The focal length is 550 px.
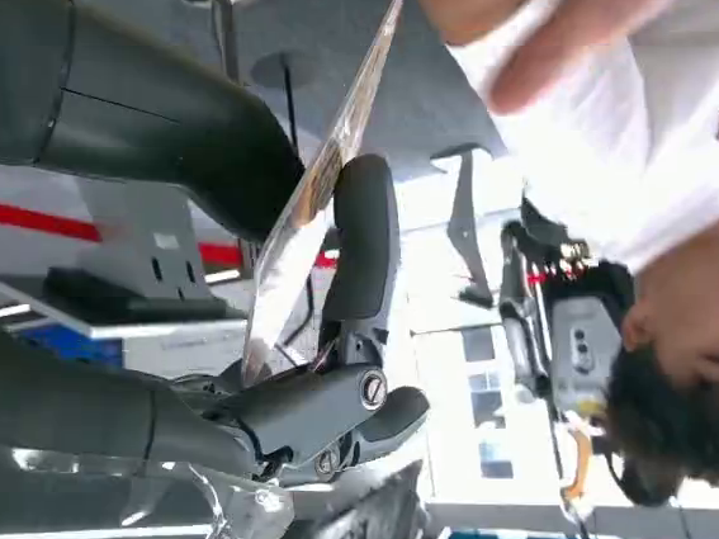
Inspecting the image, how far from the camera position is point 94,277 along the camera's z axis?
40.78 inches

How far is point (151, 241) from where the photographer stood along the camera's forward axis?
3.541 feet

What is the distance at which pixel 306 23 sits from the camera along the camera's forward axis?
2010mm

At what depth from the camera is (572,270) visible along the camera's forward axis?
179.5 cm

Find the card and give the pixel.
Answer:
(326, 174)

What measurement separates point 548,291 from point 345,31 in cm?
122.4

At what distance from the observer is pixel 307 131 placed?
3038 mm

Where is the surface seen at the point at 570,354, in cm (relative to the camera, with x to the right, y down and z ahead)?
(64.3, 26.2, 173.8)

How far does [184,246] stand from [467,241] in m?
2.843

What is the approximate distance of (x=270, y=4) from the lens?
1856 mm

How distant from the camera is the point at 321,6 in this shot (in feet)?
6.349

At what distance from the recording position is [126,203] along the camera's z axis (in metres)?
1.052

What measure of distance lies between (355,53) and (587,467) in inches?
69.15

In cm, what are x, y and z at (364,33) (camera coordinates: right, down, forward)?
(1.6, -92.8, 216.6)
